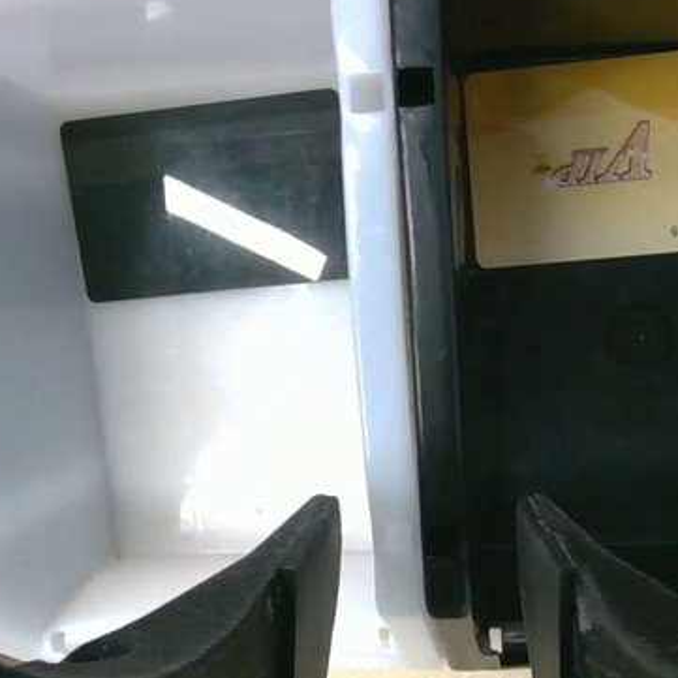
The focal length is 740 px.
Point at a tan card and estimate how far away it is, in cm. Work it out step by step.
Pixel: (618, 156)
Edge pixels: (617, 59), (634, 253)
Size in the image = sqrt((634 - 617)^2 + (253 - 59)^2) = 195 px
Real size: about 5.4 cm
Depth = focal length * real size / size in the image = 740 * 5.4 / 195 = 20.5 cm
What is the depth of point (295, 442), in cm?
23.2
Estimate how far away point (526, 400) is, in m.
0.22
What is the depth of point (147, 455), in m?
0.24
